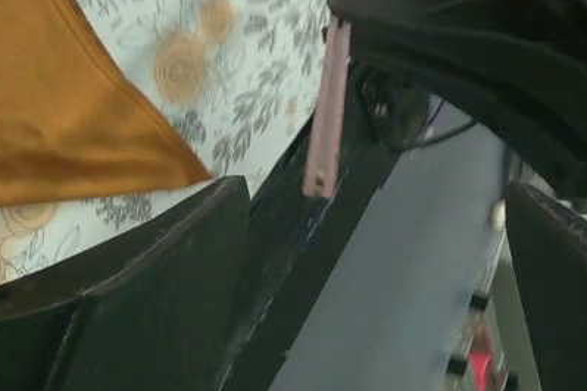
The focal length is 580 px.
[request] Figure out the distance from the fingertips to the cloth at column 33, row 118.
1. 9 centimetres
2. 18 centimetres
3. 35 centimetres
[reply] 2. 18 centimetres
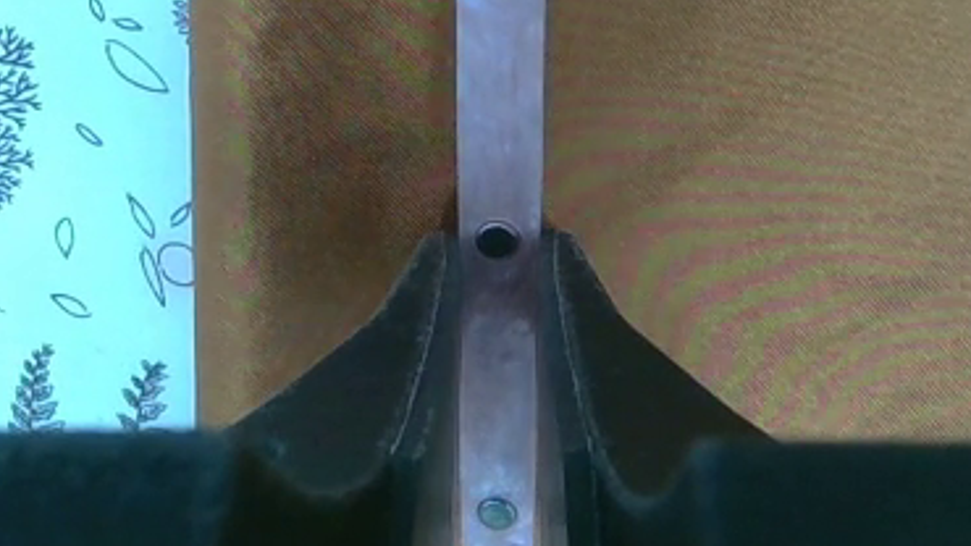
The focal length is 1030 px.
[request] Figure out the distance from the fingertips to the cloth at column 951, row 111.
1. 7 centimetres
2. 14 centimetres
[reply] 1. 7 centimetres
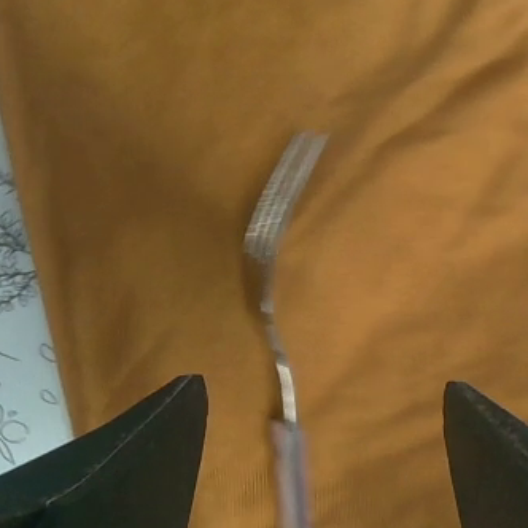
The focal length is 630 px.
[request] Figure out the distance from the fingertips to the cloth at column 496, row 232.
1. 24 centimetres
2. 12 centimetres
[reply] 2. 12 centimetres
